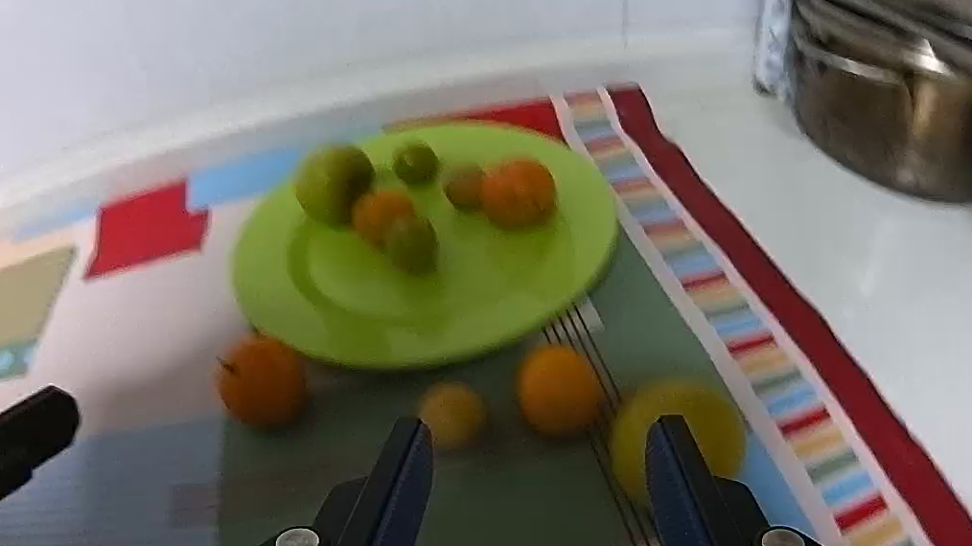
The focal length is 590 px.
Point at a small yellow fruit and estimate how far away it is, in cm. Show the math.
Pixel: (452, 409)
Opposite edges: (438, 384), (470, 443)
Span in the image = sqrt((470 - 438)**2 + (443 - 384)**2) = 67 px
Actual span ~ 2.7 cm
Depth = focal length * actual span / span in the image = 590 * 2.7 / 67 = 23.8 cm
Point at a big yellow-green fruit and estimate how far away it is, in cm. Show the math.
Pixel: (335, 176)
Opposite edges: (310, 216), (353, 145)
Span in the image = sqrt((353 - 310)**2 + (216 - 145)**2) = 83 px
Actual span ~ 4.8 cm
Depth = focal length * actual span / span in the image = 590 * 4.8 / 83 = 34.1 cm
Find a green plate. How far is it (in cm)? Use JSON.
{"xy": [309, 284], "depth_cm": 30.6}
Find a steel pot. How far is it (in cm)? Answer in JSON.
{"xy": [915, 124], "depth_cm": 33.0}
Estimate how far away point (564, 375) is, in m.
0.228
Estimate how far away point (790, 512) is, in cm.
20.1
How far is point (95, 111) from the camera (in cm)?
35.3
